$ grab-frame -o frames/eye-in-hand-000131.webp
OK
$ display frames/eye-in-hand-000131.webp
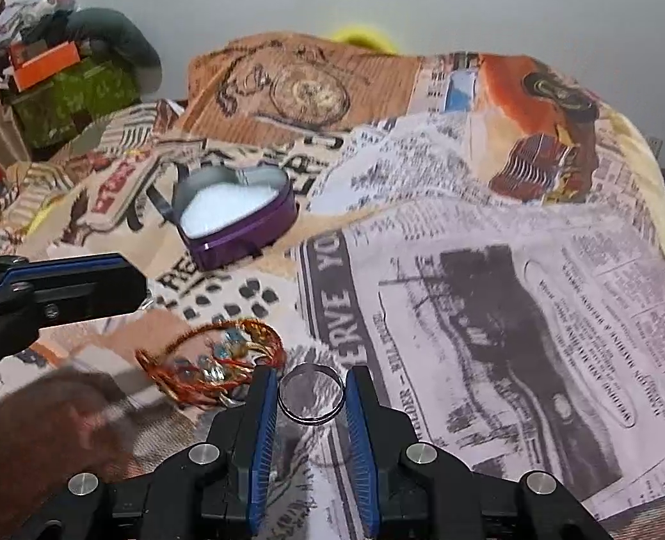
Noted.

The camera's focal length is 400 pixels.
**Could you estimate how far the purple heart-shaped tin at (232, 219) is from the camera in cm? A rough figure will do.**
29 centimeters.

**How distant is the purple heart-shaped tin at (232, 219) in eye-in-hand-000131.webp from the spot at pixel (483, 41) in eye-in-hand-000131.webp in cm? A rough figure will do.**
129 centimeters.

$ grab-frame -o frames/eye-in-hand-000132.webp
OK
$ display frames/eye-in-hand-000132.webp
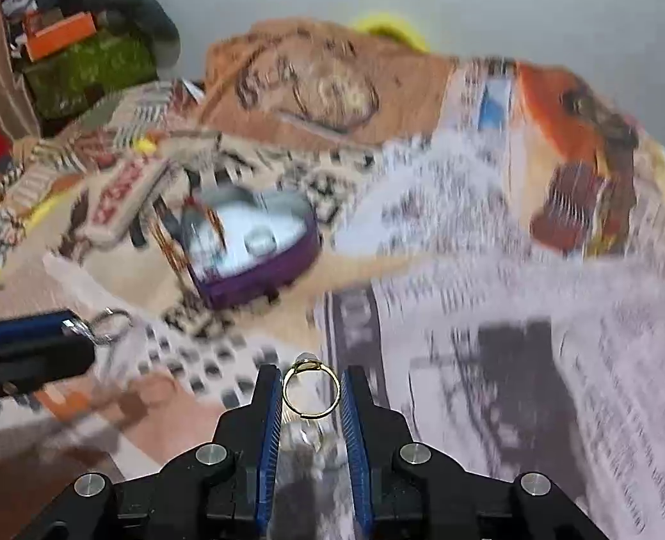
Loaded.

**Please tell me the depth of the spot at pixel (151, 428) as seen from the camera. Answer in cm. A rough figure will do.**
16 centimeters.

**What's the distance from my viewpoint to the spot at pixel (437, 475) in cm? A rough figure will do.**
7 centimeters.

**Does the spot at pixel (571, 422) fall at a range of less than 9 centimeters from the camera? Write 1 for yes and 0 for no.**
0

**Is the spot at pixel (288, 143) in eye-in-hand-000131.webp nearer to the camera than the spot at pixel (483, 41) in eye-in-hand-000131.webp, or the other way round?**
The spot at pixel (288, 143) in eye-in-hand-000131.webp.

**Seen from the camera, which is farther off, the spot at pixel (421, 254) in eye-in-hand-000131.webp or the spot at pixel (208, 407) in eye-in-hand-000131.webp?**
The spot at pixel (421, 254) in eye-in-hand-000131.webp.

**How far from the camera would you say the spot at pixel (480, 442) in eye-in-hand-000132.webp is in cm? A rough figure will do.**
16 centimeters.

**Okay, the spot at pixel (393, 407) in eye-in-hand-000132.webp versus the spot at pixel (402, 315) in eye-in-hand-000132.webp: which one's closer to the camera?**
The spot at pixel (393, 407) in eye-in-hand-000132.webp.

